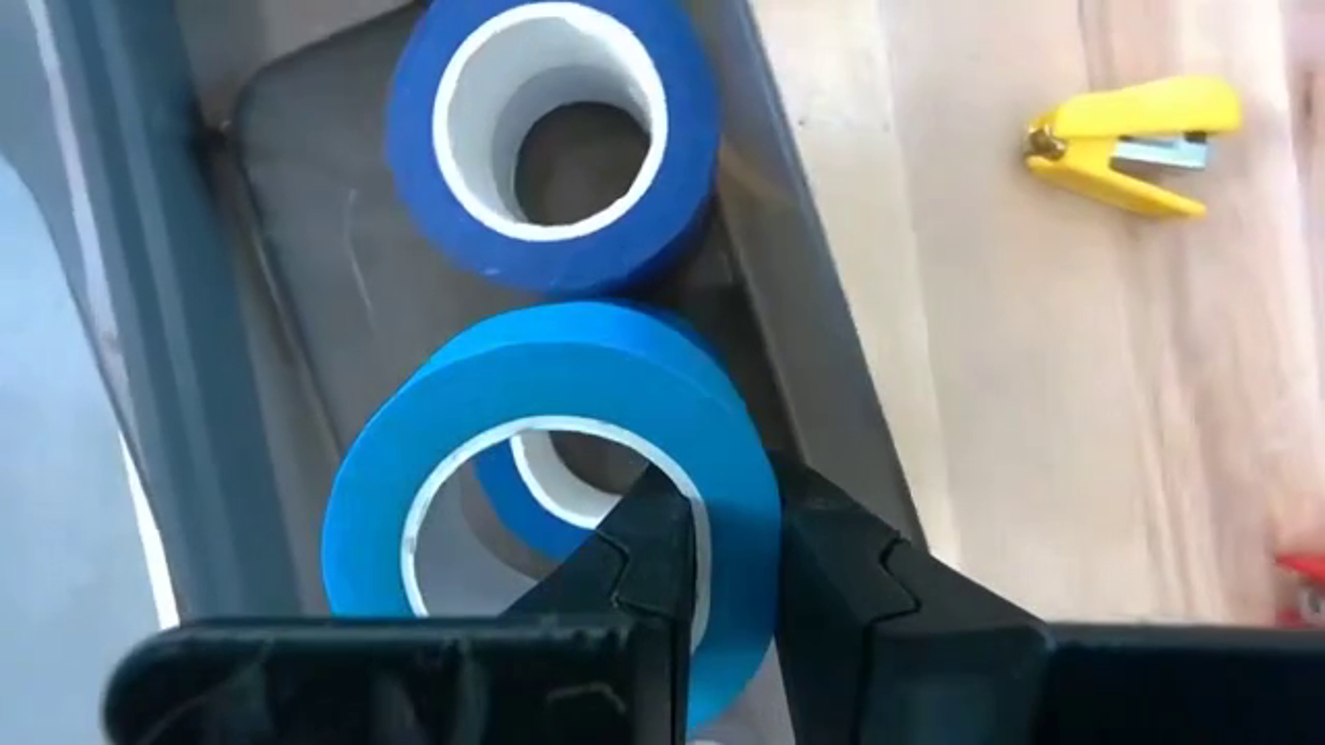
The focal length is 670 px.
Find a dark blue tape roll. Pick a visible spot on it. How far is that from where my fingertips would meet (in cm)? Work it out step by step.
Where the fingertips would meet: at (729, 496), depth ≈ 11.0 cm
Dark blue tape roll: at (595, 261), depth ≈ 12.1 cm
Forward = object depth - fingertip depth = 12.1 - 11.0 = 1.1 cm
Right of the fingertips ≈ -2.3 cm
Down from the fingertips ≈ -4.0 cm
Distance = sqrt(forward^2 + right^2 + down^2) = sqrt(1.1^2 + (-2.3)^2 + (-4.0)^2) = 4.7 cm
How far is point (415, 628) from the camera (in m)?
0.035
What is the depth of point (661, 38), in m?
0.118
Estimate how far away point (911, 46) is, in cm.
16.5
